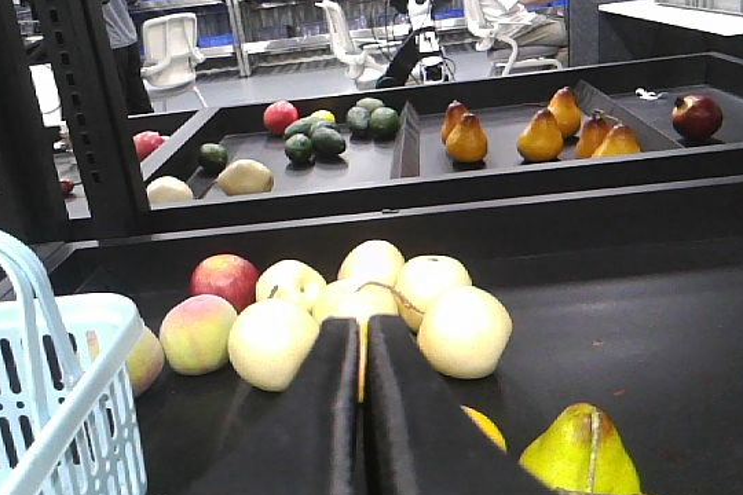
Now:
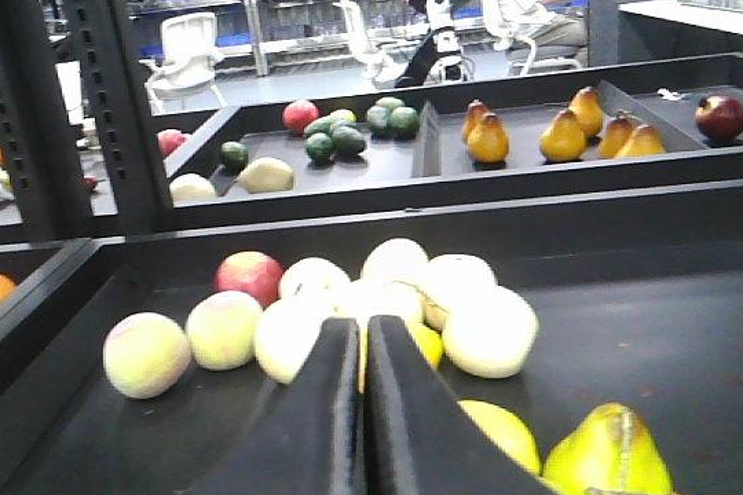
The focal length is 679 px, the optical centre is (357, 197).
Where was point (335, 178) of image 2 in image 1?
[314, 179]
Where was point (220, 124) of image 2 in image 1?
[199, 125]
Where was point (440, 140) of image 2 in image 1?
[420, 141]
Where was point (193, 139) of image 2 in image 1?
[171, 141]
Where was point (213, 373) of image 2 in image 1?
[187, 378]
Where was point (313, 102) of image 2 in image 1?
[292, 103]
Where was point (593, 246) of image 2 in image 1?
[569, 246]
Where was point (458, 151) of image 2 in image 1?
[438, 152]
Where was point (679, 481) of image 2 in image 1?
[646, 481]
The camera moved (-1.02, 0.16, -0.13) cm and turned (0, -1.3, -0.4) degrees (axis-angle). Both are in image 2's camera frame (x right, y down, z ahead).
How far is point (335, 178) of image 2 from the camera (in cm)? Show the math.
In image 1: (314, 179)
Lens distortion: small
Without the rotation = (314, 179) rotated by (0, 1.3, 0.4) degrees = (330, 179)
Disparity in x = 330 − 335 = -5 px, too small to triangulate
Depth by eye ≈ 123.3 cm
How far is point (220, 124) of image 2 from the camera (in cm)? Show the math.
In image 1: (199, 125)
Lens distortion: small
Without the rotation = (199, 125) rotated by (0, 1.3, 0.4) degrees = (216, 124)
Disparity in x = 216 − 220 = -4 px, too small to triangulate
Depth by eye ≈ 145.0 cm
